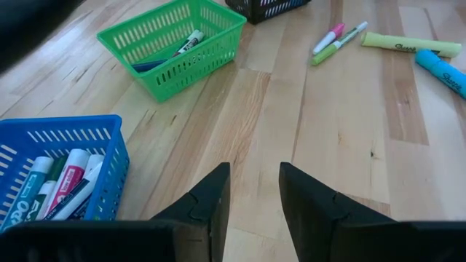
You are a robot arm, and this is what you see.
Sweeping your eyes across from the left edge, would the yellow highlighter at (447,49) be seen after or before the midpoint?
After.
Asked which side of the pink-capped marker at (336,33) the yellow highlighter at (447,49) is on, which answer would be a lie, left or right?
Left.
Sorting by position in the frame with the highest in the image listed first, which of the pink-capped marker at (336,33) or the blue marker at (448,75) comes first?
The pink-capped marker.
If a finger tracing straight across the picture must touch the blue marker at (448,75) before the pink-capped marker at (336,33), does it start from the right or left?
Right.
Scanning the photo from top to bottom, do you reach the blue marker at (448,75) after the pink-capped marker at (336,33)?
Yes.
